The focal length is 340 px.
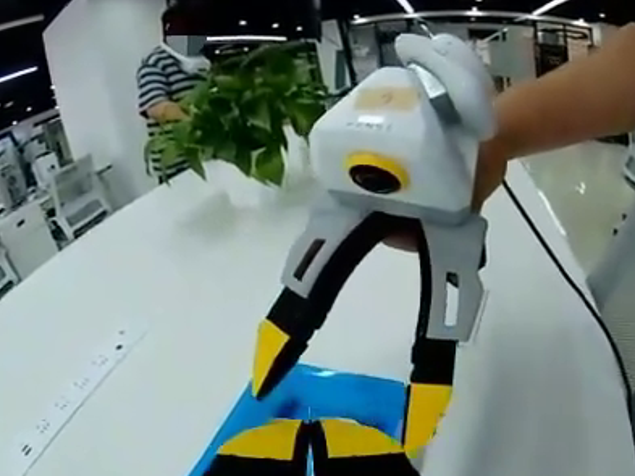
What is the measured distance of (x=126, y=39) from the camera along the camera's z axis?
2.485 meters

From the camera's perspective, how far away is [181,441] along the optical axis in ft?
0.843

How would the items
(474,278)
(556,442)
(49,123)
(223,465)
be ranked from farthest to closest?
1. (49,123)
2. (556,442)
3. (474,278)
4. (223,465)

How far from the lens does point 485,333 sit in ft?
1.052

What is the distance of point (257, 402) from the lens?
251 millimetres

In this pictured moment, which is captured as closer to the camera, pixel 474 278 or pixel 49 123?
pixel 474 278

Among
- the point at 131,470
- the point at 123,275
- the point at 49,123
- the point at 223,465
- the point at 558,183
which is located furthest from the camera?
the point at 49,123

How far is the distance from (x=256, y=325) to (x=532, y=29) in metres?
6.528

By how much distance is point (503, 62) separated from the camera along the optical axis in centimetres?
474.6

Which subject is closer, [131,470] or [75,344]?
[131,470]

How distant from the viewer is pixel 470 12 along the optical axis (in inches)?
178.19

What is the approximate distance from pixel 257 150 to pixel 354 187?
1.736 feet

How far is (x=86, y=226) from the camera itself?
2213 mm

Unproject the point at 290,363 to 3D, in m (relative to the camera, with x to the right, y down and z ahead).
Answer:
(-0.016, 0.073, 0.189)

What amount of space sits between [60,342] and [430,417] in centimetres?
54.1

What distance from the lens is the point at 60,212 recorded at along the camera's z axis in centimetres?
203.4

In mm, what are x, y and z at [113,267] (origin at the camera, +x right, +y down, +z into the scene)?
(-424, 53, 621)

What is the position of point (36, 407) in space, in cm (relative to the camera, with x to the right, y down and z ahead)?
(-36.9, 21.3, 29.1)

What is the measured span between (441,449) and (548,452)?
0.309 feet

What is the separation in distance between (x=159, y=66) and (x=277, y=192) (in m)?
0.975

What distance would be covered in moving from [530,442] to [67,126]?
3.962 meters

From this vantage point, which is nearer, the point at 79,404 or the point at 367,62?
the point at 79,404

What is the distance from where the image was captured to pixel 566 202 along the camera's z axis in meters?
2.220
